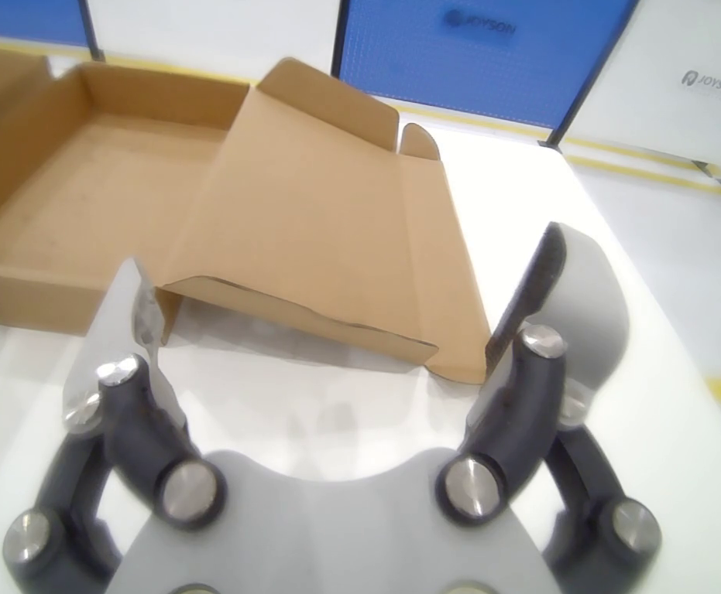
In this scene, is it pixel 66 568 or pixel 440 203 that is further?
pixel 440 203

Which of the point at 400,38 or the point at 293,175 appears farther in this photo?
the point at 400,38

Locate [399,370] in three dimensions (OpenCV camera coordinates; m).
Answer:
(0.028, 0.058, 0.306)

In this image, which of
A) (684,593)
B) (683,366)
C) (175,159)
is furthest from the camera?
(175,159)

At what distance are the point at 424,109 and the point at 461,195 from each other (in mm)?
2097

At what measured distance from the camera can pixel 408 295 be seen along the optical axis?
337 millimetres

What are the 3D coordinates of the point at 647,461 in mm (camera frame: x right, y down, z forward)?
(218, 126, 303)

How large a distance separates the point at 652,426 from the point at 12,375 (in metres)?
0.486

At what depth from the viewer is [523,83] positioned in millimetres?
2112

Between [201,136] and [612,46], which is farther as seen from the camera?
[612,46]

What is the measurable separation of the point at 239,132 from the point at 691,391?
1.609ft

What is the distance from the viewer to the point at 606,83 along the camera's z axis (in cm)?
211.8

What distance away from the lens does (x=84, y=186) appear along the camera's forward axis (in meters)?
0.354

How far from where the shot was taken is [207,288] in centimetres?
21.8

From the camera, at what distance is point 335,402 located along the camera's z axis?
11.09 inches

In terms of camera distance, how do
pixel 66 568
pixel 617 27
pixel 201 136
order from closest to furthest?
pixel 66 568
pixel 201 136
pixel 617 27

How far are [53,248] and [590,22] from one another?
260.1 cm

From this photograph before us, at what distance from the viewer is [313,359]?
0.977 ft

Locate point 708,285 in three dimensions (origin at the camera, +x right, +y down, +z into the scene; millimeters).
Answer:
(1716, -45, 1848)

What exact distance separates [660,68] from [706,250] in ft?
3.614

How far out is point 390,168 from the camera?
1.487 feet

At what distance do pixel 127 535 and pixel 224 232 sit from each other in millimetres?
192

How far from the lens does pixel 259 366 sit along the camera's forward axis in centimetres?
28.5
